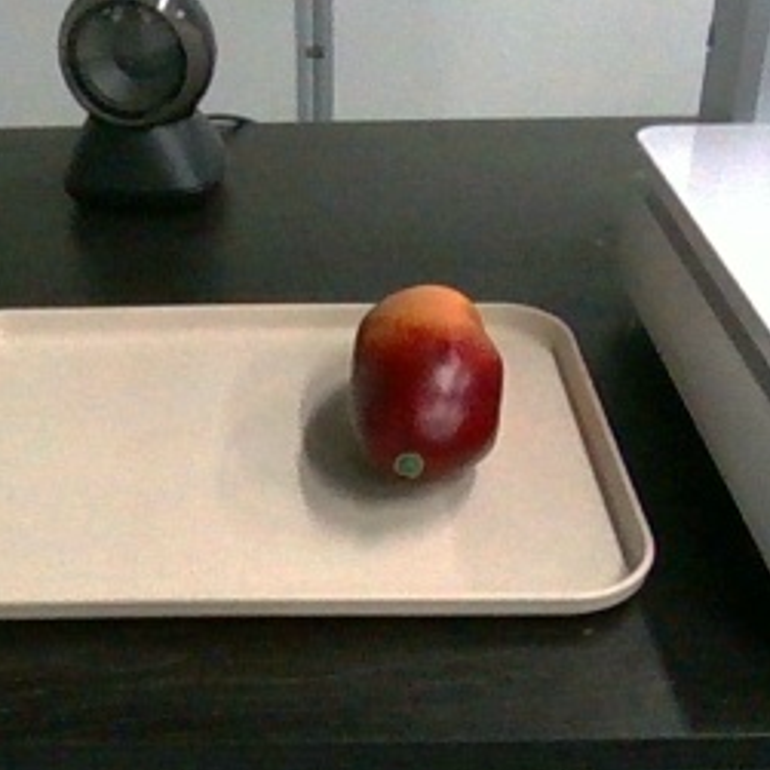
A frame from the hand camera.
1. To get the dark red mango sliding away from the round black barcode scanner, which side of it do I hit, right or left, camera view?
left
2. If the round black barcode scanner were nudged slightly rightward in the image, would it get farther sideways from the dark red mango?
no
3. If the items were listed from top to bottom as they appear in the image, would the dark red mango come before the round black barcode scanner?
no
